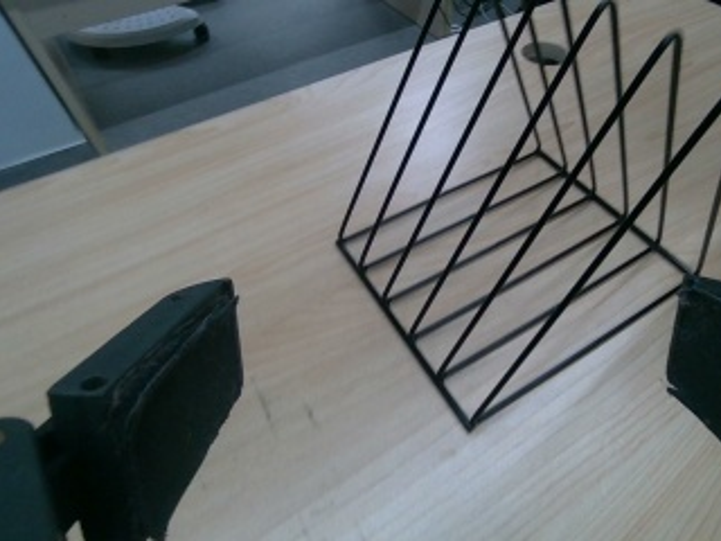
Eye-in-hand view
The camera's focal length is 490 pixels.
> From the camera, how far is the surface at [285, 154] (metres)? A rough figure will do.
0.42 metres
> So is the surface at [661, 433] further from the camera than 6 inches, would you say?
Yes
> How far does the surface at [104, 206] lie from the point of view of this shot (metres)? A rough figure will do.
0.39 metres
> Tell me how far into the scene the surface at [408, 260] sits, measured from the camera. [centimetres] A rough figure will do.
34 centimetres
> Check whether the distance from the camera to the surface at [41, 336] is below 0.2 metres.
No
